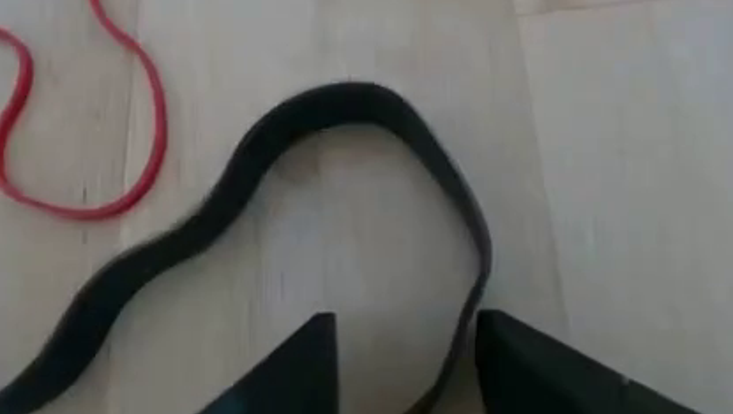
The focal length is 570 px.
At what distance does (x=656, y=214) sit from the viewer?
0.111 m

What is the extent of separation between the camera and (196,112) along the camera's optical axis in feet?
0.434

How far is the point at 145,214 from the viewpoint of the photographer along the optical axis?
0.411 feet

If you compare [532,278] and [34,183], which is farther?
[34,183]

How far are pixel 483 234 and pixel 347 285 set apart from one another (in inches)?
1.12

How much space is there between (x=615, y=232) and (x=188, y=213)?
8.8cm

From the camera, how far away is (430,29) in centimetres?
13.1

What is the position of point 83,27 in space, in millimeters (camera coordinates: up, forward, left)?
(46, 145, 72)

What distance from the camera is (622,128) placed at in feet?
0.388

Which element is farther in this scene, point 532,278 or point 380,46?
point 380,46

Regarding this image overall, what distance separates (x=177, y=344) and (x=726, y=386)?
103 mm

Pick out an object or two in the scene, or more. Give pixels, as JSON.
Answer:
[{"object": "black rubber band", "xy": [306, 114]}, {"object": "red rubber band", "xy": [6, 121]}]

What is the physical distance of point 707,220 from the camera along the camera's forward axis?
0.361 ft

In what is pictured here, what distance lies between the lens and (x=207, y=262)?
120 millimetres

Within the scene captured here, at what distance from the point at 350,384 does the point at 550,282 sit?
1.69 inches

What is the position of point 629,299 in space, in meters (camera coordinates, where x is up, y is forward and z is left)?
(-0.017, 0.107, -0.049)

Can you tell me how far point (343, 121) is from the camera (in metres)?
0.127
